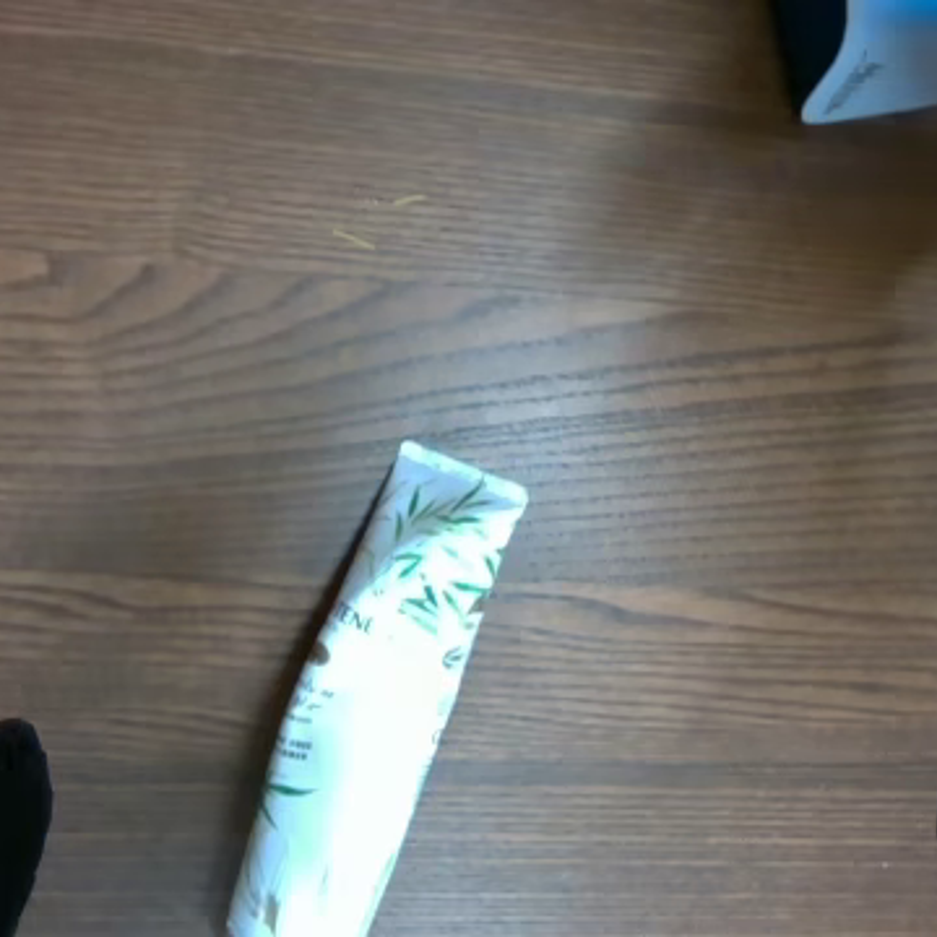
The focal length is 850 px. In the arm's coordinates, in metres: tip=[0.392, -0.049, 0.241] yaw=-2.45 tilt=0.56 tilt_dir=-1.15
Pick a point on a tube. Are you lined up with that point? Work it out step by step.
Tube: at (378, 688)
Where the gripper would land: (384, 613)
Error right in the picture ≈ -0.001 m
Error up in the picture ≈ -0.026 m
Picture right, in the arm's axes = (cos(yaw), sin(yaw)) = (cos(-2.45), sin(-2.45)) = (-0.770, -0.638)
Picture up, in the arm's axes = (-sin(yaw), cos(yaw)) = (0.638, -0.770)
Move = error right × picture right + error up × picture up = -0.001 × (-0.770, -0.638) + (-0.026) × (0.638, -0.770) = (-0.016, 0.021) m
Goal = tip + move = (0.392, -0.049) + (-0.016, 0.021) = (0.376, -0.028) m
Distance to move = √((-0.016)² + 0.021²) = 0.026 m
Lined up (within 0.02 m)? 0.026 ≥ 0.02, so no
